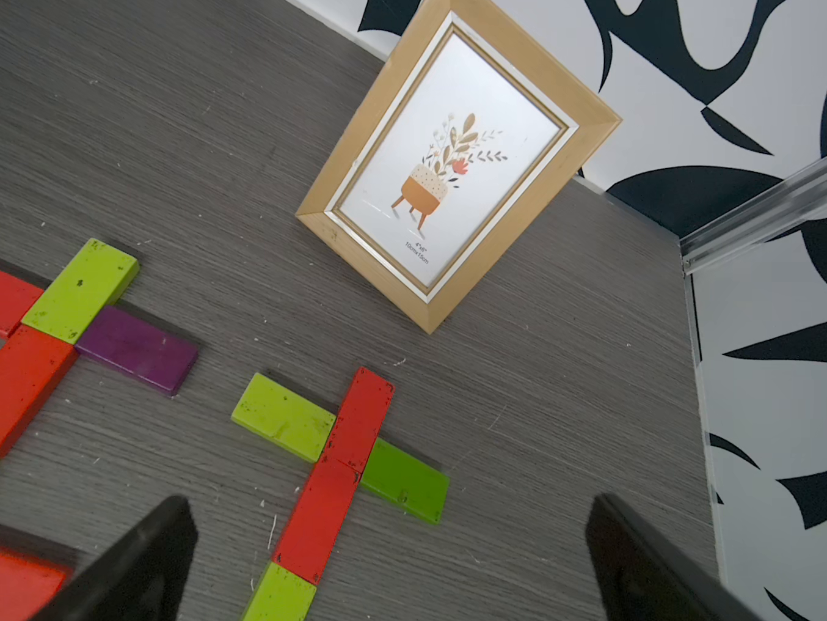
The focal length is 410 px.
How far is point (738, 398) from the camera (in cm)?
45.2
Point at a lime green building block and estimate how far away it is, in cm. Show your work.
Position in the image: (271, 410)
Opposite edges: (242, 395), (326, 441)
Span in the image = √((326 - 242)² + (441 - 395)²) = 96 px
Actual span ≈ 5.9 cm
Depth = focal length · actual span / span in the image = 410 · 5.9 / 96 = 25.2 cm
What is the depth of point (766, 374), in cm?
43.6
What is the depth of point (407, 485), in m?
0.27
